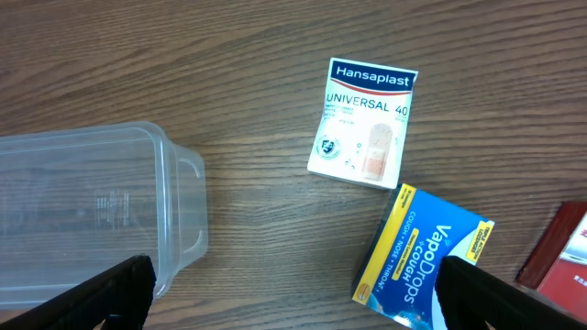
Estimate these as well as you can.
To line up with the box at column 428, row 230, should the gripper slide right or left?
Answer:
right
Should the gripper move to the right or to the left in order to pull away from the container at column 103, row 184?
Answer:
right
